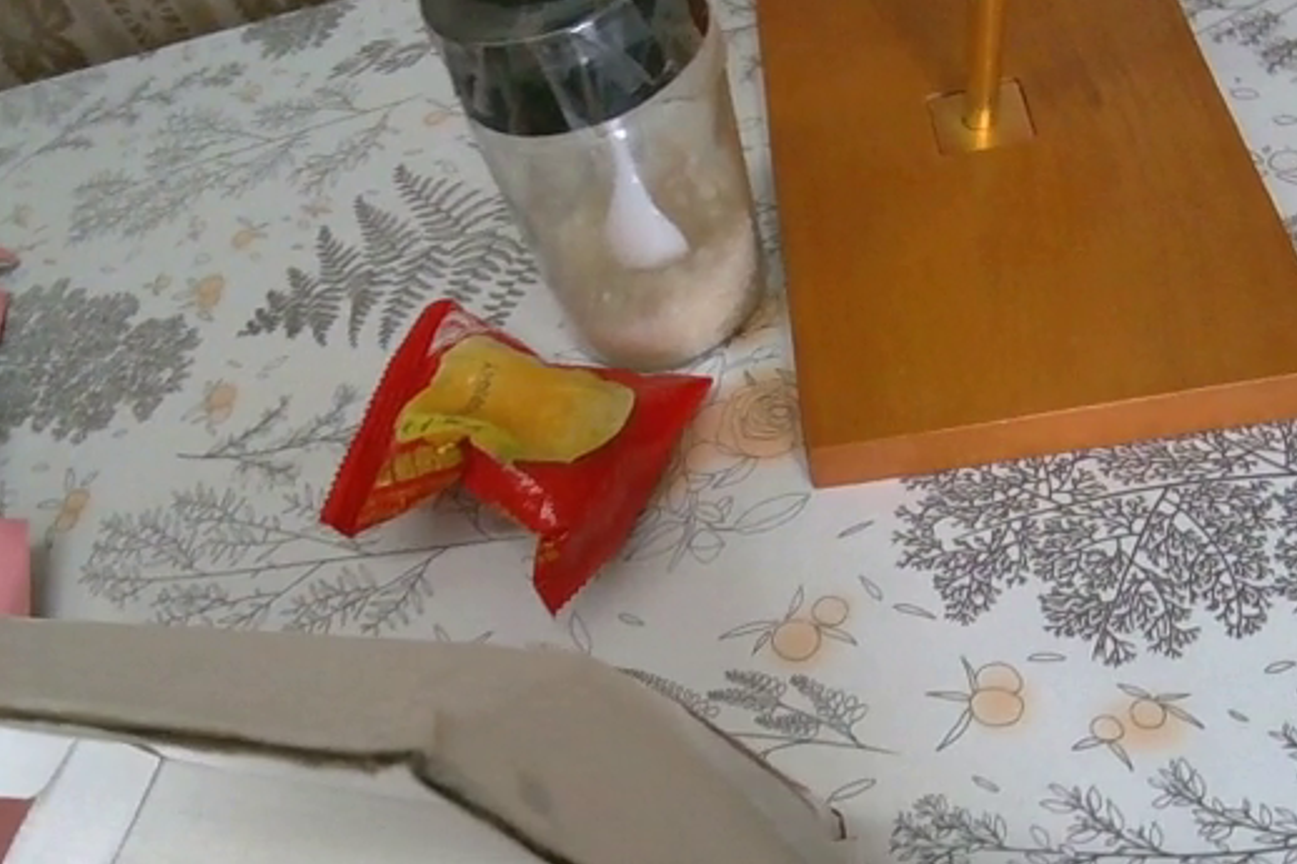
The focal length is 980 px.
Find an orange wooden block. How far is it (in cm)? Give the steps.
Location: (1087, 284)
Edge pixels: (781, 221), (1250, 158)
Size in pixels = sqrt((1250 - 781)**2 + (221 - 158)**2) = 473 px
Physical size ~ 11.9 cm
Depth = focal length * physical size / size in pixels = 980 * 11.9 / 473 = 24.7 cm
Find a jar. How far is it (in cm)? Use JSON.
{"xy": [587, 53], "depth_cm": 20.3}
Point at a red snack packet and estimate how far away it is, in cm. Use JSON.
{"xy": [579, 504], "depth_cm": 23.7}
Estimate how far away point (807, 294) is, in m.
0.266
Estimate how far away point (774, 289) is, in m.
0.292
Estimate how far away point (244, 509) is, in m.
0.311
